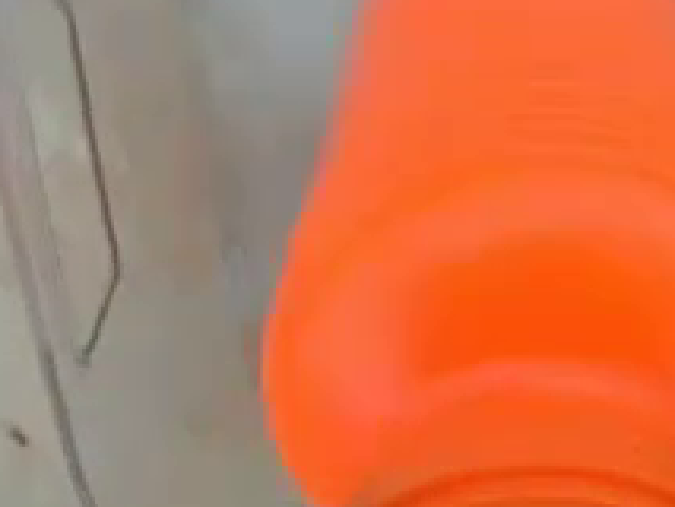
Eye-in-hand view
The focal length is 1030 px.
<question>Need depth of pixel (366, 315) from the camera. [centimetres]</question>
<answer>11.2 cm.</answer>
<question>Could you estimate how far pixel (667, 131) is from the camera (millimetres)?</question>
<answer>121 mm.</answer>
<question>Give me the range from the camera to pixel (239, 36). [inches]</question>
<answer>10.5 in.</answer>
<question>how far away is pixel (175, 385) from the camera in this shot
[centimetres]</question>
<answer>28.7 cm.</answer>
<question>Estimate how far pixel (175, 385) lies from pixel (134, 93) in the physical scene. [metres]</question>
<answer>0.078 m.</answer>
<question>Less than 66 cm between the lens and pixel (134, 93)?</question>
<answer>Yes.</answer>
